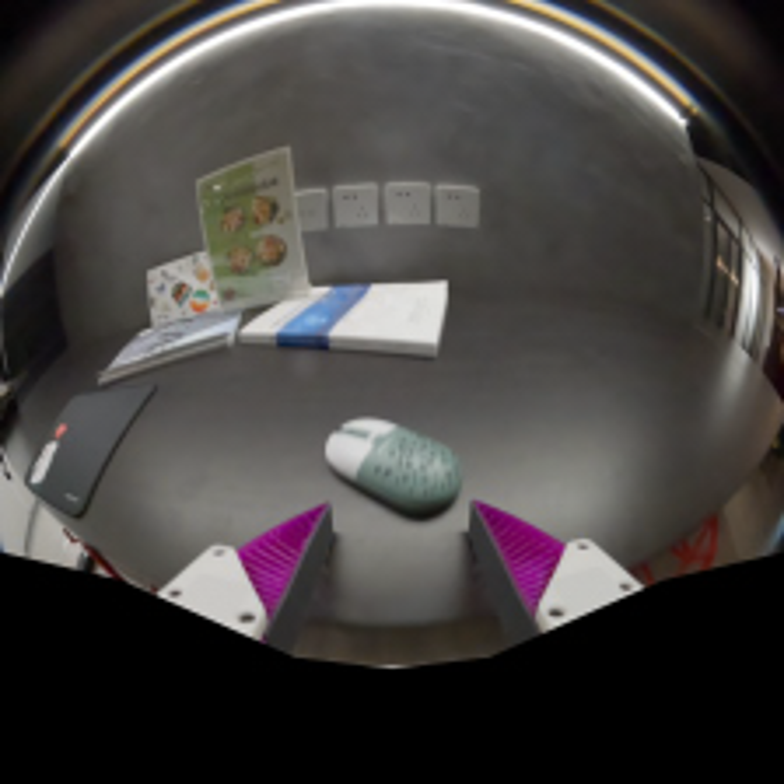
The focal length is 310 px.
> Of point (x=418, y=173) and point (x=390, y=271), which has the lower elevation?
point (x=390, y=271)
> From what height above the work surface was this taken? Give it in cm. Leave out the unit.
18.2
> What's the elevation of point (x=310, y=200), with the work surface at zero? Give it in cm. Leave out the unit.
21.3
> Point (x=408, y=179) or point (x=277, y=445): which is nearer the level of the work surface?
point (x=277, y=445)
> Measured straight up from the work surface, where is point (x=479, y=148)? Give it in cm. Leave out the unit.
33.1
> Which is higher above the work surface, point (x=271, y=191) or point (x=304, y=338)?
point (x=271, y=191)
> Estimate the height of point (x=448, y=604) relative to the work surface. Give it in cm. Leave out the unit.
0.0
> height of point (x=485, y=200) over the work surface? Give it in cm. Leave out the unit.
21.0
